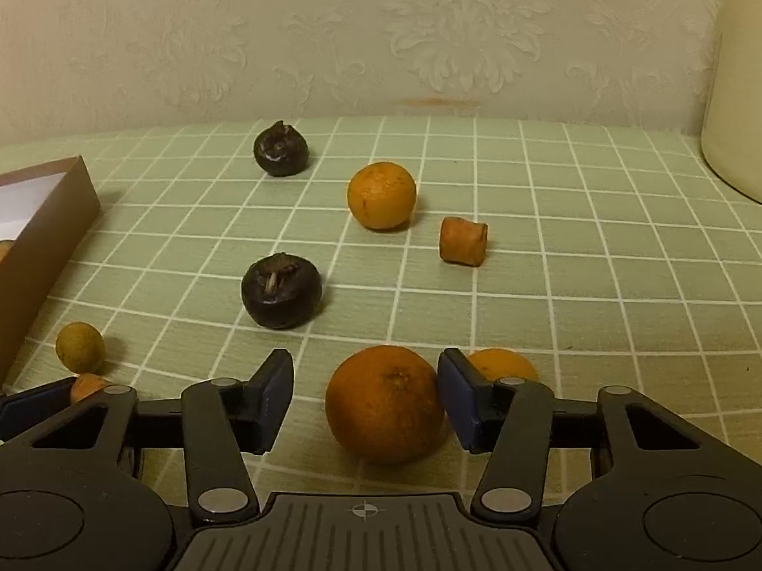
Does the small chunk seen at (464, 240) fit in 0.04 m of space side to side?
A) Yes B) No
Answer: A)
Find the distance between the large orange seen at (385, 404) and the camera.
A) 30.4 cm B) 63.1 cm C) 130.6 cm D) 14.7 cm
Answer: D)
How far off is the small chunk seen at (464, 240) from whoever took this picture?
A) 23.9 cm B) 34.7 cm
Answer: A)
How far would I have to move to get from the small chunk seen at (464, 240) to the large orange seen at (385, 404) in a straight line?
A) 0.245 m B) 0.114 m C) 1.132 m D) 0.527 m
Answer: B)
